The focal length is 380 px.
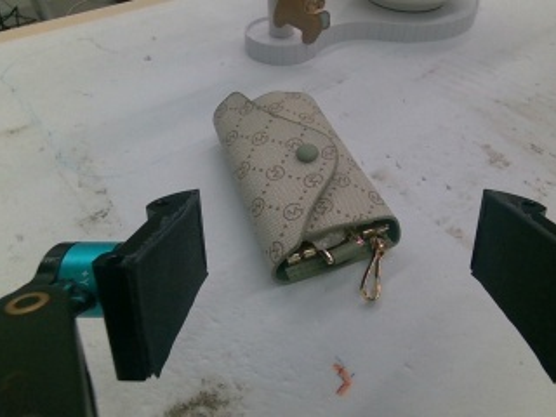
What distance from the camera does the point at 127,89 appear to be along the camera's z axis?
0.896ft

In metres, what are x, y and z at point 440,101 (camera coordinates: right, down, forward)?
(0.117, -0.077, 0.261)

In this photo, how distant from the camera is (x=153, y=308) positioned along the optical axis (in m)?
0.08

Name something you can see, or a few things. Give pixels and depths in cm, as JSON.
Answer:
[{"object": "beige patterned key case", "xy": [301, 183], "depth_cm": 16.6}]

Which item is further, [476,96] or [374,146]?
[476,96]

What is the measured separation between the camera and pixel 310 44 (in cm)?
29.5

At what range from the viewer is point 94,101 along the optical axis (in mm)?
264

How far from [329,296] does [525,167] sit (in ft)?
0.49

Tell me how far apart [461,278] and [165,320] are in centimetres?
13.6

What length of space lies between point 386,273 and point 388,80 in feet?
0.56

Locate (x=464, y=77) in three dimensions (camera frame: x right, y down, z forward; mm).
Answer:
(147, -103, 285)

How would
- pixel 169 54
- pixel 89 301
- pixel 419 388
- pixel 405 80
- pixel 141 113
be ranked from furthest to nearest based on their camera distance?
pixel 169 54
pixel 405 80
pixel 141 113
pixel 419 388
pixel 89 301

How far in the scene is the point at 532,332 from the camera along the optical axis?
78 millimetres

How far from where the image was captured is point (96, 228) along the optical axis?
0.622ft

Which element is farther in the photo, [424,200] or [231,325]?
[424,200]

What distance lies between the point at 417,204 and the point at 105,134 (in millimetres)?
190

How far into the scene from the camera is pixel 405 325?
152mm

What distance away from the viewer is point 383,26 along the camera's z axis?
1.029 ft
